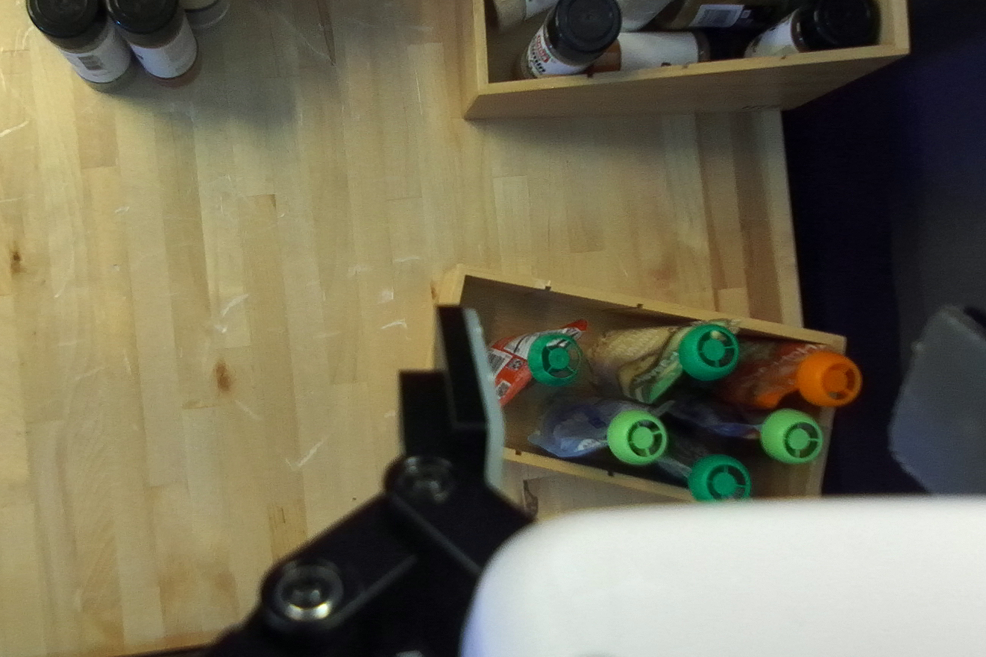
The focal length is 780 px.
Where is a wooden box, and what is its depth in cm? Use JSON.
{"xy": [789, 84], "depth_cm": 56.0}
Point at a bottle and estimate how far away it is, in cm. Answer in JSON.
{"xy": [63, 6], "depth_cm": 47.9}
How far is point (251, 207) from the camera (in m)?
0.59
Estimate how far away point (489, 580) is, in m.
0.09
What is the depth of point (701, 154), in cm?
62.5
